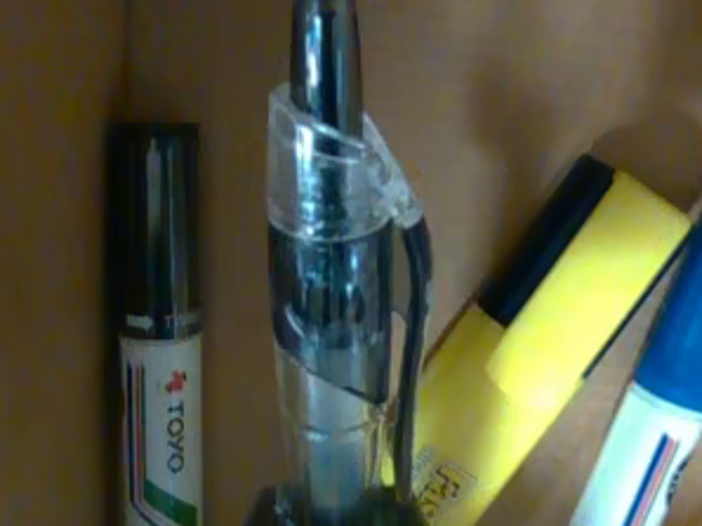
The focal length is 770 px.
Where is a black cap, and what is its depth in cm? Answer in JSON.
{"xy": [151, 149], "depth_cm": 13.5}
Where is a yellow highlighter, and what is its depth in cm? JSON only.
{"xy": [533, 331], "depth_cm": 13.4}
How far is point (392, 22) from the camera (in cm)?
14.0
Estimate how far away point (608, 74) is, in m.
0.14
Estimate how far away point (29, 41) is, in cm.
10.1
